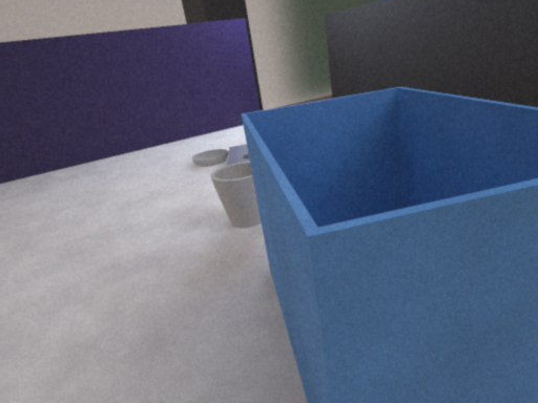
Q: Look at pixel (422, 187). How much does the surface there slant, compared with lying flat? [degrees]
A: 90
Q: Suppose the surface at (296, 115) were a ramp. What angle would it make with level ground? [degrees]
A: 90
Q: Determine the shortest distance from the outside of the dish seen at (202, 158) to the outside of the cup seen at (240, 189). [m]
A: 0.262
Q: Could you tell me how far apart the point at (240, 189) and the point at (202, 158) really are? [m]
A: 0.397
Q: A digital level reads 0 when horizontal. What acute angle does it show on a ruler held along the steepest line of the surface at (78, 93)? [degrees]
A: 90
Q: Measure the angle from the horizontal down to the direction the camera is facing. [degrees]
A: 22
